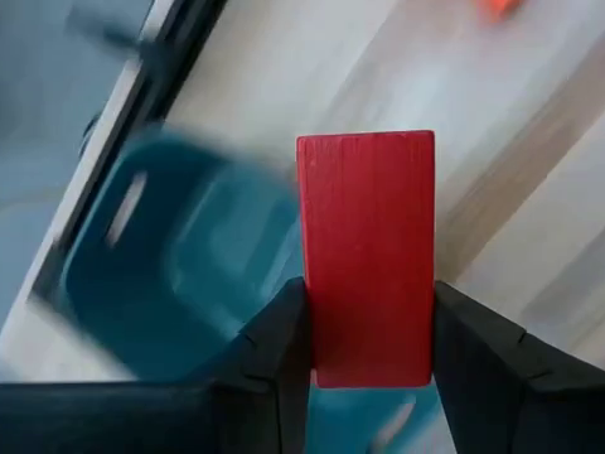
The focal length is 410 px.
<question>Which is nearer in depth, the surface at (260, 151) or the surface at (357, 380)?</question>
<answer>the surface at (357, 380)</answer>
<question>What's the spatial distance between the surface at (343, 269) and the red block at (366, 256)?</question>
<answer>0.006 m</answer>
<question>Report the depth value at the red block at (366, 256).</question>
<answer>0.089 m</answer>
